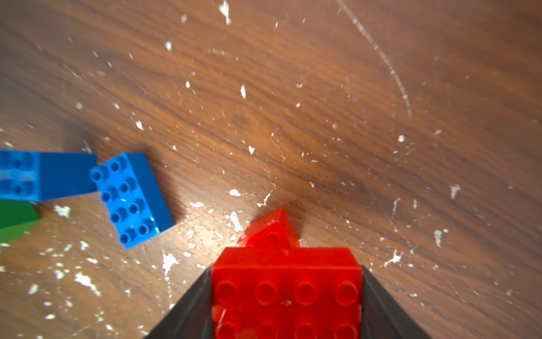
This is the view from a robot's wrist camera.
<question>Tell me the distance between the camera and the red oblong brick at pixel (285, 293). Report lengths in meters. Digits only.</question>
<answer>0.075</answer>
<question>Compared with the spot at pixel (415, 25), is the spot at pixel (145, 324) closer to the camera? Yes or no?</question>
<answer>no</answer>
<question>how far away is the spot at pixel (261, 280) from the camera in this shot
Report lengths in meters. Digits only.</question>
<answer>0.075</answer>
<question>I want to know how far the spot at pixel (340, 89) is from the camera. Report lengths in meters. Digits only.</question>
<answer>0.150</answer>
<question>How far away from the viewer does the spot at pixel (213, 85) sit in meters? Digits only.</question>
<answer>0.157</answer>
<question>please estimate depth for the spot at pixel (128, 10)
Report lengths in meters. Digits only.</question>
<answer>0.158</answer>
